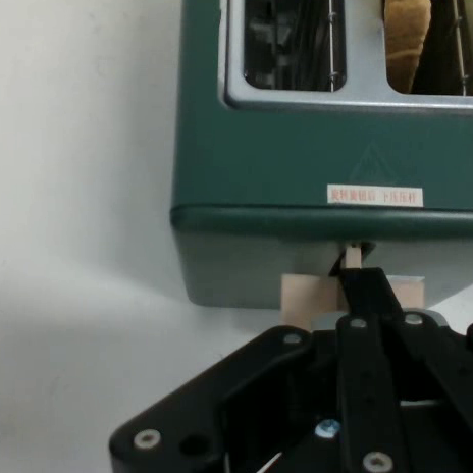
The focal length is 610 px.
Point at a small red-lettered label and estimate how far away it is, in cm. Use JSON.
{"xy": [339, 193], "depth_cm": 19.5}
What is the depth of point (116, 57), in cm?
38.4
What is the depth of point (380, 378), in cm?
11.8
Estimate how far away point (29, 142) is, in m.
0.365
